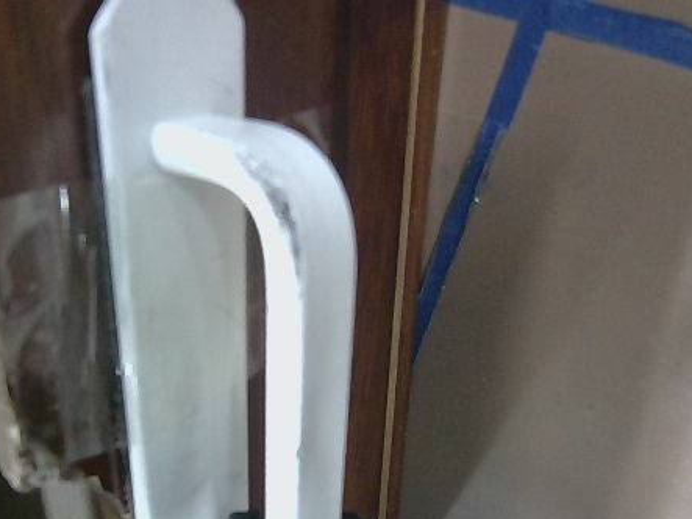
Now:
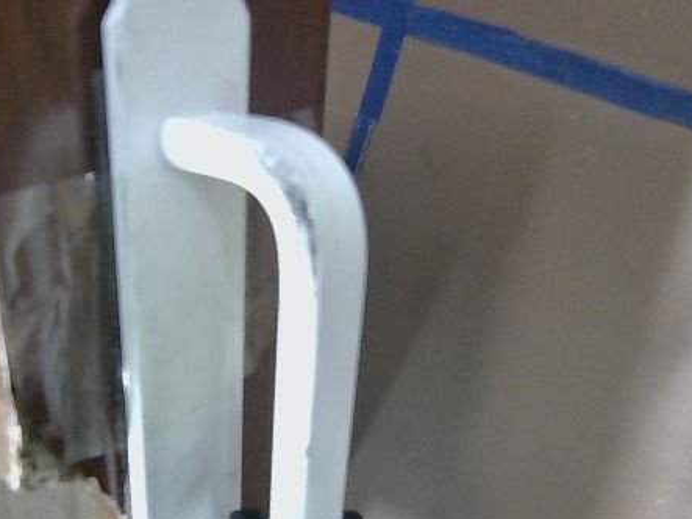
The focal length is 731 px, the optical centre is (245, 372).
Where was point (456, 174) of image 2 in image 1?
[603, 185]
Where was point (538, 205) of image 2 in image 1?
out of view
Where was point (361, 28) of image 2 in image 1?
[492, 24]
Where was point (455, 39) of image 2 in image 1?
[608, 33]
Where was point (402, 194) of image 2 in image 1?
[534, 207]
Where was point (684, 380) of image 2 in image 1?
out of view
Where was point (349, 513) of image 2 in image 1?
on the gripper
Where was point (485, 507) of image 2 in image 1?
out of view
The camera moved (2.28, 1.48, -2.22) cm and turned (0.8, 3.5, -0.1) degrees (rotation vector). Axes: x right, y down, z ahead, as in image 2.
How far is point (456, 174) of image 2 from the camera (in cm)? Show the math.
Same point in image 1: (603, 185)
Lens distortion: small
Corrected for the turn = (603, 185) rotated by (-0.8, -3.5, 0.1) degrees = (548, 201)
Disparity in x = 548 − 456 = 92 px
Pixels from centre = 548 − 245 = 303 px
Depth = (focal length × move right − pixels from centre × move ahead) / disparity = (731 × 2.28 − 303 × (-2.22)) / 92 = (1666.68 − (-672.66)) / 92 = 2339.34 / 92 = 25.4 cm
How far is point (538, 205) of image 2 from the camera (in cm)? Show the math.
Same point in image 1: out of view, so can't triangulate
Estimated depth ≈ 24.1 cm
